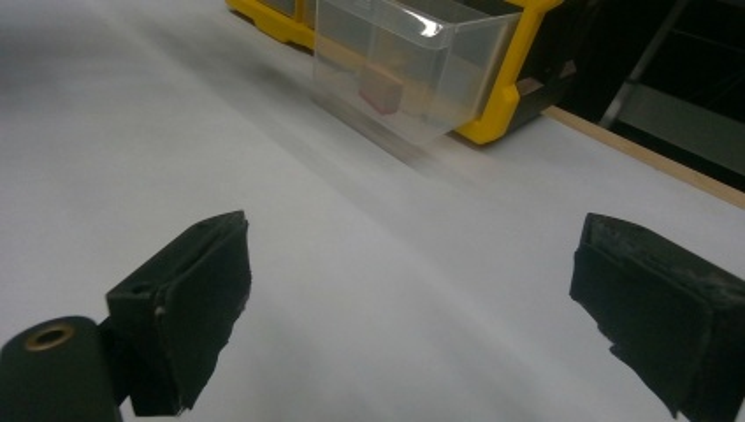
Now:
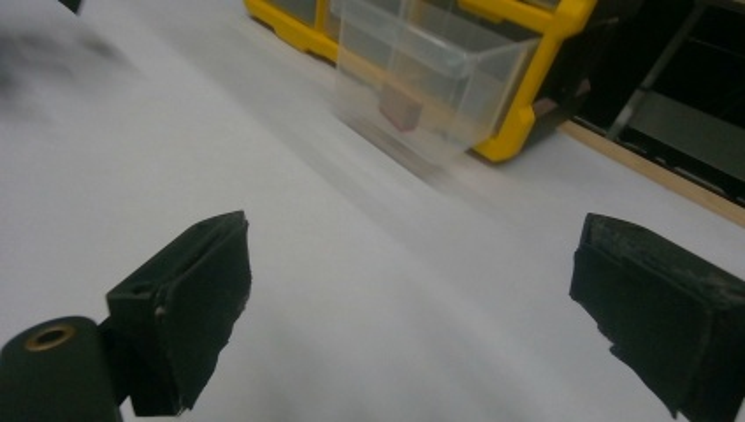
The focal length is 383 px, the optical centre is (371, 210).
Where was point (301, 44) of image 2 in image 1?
[282, 36]
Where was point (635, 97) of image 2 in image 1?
[622, 90]
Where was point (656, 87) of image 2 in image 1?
[643, 79]
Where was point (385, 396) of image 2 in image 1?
[364, 381]
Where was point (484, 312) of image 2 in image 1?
[470, 293]
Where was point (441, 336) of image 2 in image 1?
[425, 319]
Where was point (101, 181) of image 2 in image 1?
[63, 170]
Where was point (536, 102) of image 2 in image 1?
[520, 81]
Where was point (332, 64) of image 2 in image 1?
[311, 52]
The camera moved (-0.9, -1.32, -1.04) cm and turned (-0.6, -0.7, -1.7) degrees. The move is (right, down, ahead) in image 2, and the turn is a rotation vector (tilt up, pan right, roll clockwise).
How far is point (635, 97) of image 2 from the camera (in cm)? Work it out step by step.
Same point in image 1: (622, 90)
Lens distortion: small
With the camera's turn undone = (622, 90) rotated by (0.6, 0.7, 1.7) degrees = (633, 92)
Parallax in y = 92 - 97 = -5 px, too small to triangulate
Depth ≈ 142.3 cm
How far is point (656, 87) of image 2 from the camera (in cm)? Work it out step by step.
Same point in image 1: (643, 79)
Lens distortion: small
With the camera's turn undone = (643, 79) rotated by (0.6, 0.7, 1.7) degrees = (655, 82)
Parallax in y = 82 - 87 = -5 px, too small to triangulate
Depth ≈ 137.3 cm
